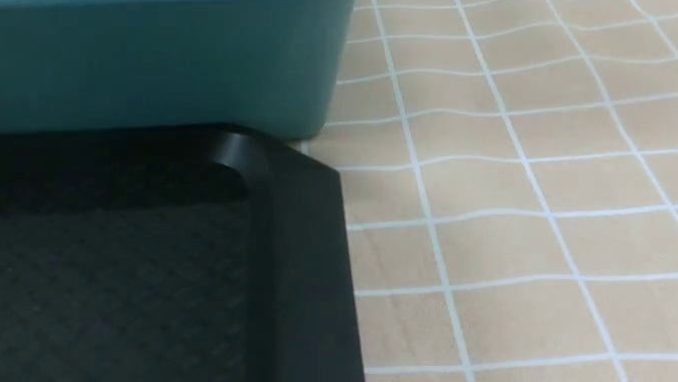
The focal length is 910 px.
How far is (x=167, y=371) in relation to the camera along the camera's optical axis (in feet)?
1.013

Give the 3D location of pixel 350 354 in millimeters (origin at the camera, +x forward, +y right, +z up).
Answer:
(279, 3, -50)

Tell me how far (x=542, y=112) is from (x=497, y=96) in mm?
25

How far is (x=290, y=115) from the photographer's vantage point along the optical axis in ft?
1.354

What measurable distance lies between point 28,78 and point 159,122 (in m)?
0.059

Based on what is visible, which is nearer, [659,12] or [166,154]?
[166,154]

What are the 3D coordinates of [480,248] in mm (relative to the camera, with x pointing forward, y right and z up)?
(360, 55, -23)

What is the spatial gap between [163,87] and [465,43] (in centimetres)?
18.0

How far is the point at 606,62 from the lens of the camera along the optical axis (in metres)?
0.472

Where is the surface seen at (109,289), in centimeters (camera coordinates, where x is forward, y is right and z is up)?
(34.4, -8.7, -3.8)

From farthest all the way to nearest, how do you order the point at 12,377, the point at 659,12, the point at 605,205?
the point at 659,12 > the point at 605,205 > the point at 12,377

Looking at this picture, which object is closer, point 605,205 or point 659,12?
point 605,205

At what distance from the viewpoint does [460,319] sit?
0.330 meters

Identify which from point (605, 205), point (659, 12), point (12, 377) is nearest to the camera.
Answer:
point (12, 377)

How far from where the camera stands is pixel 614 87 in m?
0.453

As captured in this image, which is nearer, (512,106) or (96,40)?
(96,40)

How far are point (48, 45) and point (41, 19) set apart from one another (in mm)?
14

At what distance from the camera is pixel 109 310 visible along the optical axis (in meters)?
0.334

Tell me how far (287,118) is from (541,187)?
116 mm

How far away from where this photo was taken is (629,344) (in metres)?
0.316

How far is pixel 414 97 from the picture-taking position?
453 millimetres

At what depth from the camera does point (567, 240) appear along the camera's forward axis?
362 mm

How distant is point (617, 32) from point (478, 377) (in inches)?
10.19
